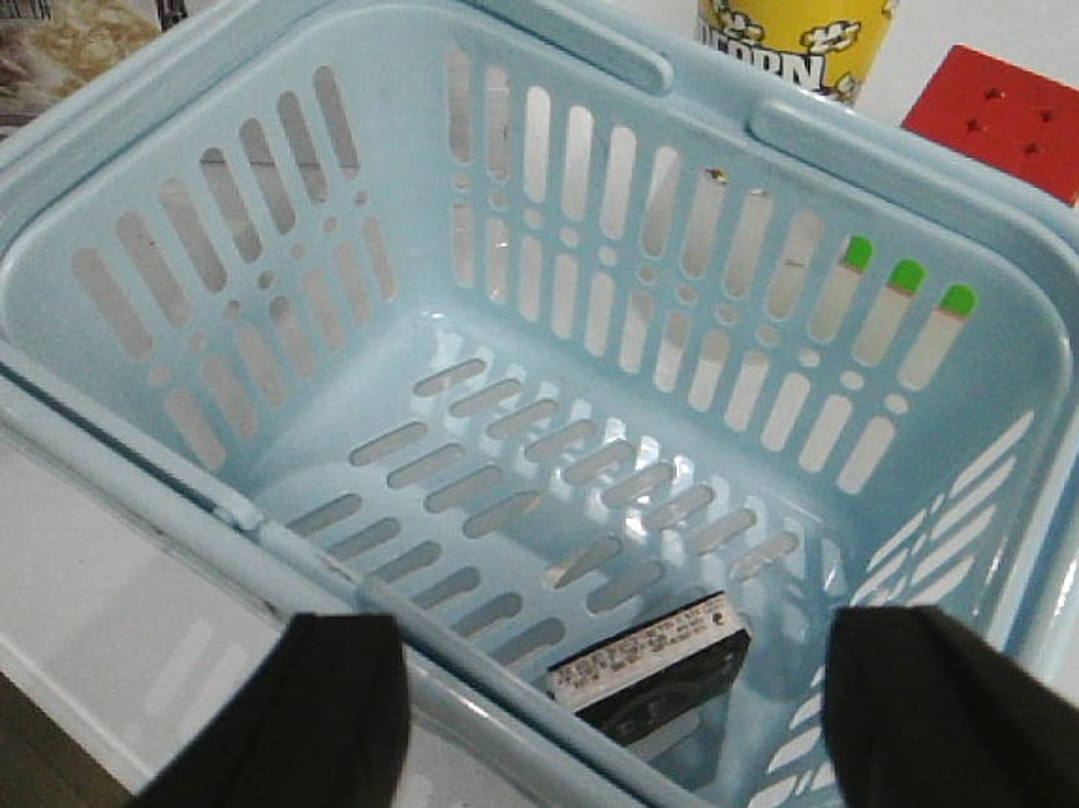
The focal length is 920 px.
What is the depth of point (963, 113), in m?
0.454
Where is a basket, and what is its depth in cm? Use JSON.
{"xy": [540, 327], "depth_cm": 45.0}
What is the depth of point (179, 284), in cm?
33.2
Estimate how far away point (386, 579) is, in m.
0.397
